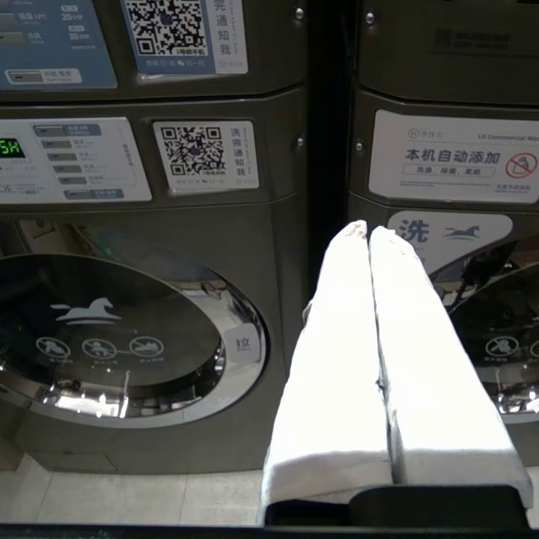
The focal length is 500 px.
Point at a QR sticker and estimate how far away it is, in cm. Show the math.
Location: (168, 27)
Edge pixels: (131, 28), (204, 28)
Size in the image = 204 - 131 = 73 px
Actual size ≈ 6.1 cm
Depth = focal length × actual size / size in the image = 500 × 6.1 / 73 = 41.8 cm
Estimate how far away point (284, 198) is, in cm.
58.3
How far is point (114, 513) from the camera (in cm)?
113.5
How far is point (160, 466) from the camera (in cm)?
114.1
